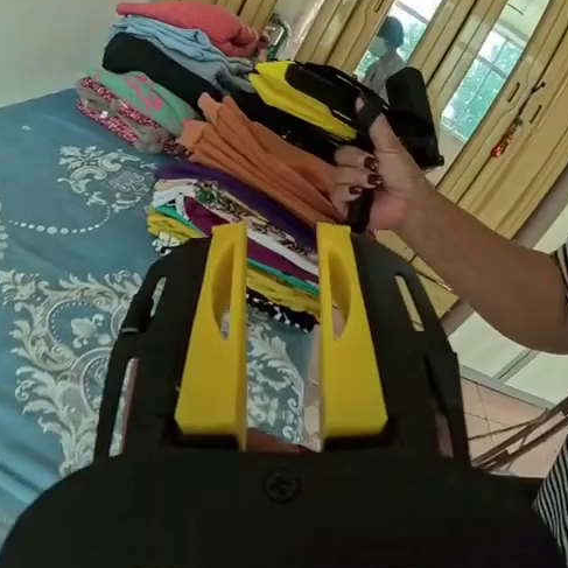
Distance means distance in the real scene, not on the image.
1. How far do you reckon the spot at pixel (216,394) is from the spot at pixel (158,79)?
94.9 cm.
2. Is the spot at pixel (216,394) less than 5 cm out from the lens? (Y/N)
N.
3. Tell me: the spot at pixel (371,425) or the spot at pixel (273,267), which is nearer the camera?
The spot at pixel (371,425).
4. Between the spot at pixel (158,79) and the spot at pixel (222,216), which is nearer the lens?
The spot at pixel (222,216).
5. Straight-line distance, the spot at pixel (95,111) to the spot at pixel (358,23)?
96.8 cm.
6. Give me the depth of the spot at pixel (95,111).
80.7 cm.
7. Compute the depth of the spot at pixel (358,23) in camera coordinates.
92.4 cm.
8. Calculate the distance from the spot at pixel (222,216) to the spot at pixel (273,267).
12.7 cm.
